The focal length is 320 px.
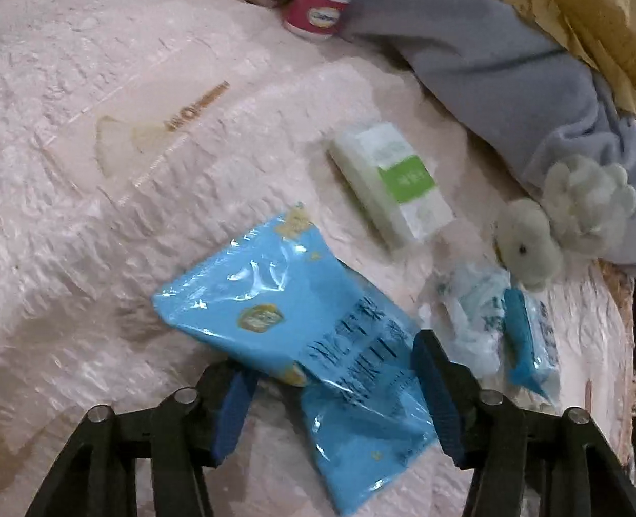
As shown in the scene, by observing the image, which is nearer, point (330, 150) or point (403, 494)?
point (403, 494)

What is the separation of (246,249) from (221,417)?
57 millimetres

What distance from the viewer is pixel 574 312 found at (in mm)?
204

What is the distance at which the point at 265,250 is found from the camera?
11.2 centimetres

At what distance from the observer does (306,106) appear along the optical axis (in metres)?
0.17

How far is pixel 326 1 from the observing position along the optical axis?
0.21 metres

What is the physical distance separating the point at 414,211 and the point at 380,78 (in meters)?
0.13

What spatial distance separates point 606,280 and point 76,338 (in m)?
0.42

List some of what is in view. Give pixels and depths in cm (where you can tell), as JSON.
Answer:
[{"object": "green-and-white box", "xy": [394, 182], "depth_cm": 16.3}, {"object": "pink-labelled bottle", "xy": [322, 2], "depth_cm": 21.3}, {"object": "pink bedspread", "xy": [61, 182]}, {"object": "blue snack bag", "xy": [292, 316], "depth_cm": 10.5}]

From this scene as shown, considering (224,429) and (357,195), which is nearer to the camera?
(224,429)

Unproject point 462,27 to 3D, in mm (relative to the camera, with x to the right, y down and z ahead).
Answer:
(112, -186, 184)

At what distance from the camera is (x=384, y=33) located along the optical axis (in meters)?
0.23

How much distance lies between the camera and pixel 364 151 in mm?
165

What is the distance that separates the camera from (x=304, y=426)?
10.9 centimetres

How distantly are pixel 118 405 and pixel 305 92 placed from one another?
0.18 m

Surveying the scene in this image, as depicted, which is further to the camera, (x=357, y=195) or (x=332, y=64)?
(x=332, y=64)

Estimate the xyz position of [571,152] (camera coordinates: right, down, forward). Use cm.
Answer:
(17.9, -7.7, 16.2)

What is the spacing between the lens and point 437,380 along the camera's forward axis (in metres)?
0.09
